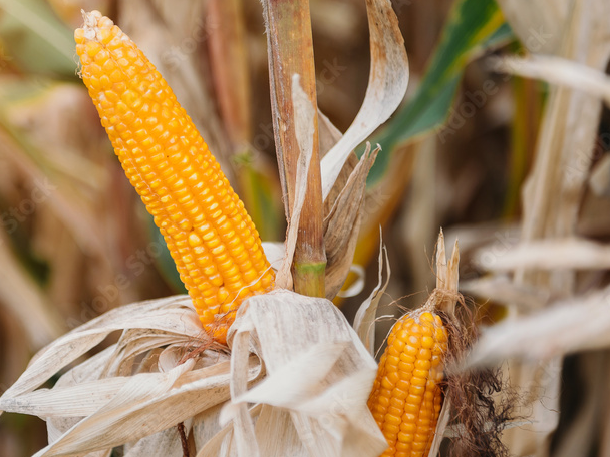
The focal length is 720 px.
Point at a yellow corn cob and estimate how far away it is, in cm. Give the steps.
Pixel: (175, 173)
Endpoints: (87, 14), (238, 306)
Span in pixels = √((238 − 87)² + (306 − 14)²) = 329 px
Real span ≈ 15.1 cm
Depth = focal length × real span ÷ span in pixels = 720 × 15.1 ÷ 329 = 33.0 cm
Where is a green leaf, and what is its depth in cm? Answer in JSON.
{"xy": [445, 69], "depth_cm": 53.4}
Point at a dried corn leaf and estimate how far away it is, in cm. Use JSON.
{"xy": [80, 347], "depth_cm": 38.7}
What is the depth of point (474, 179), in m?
0.774
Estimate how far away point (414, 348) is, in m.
0.325
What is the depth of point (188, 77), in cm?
56.9
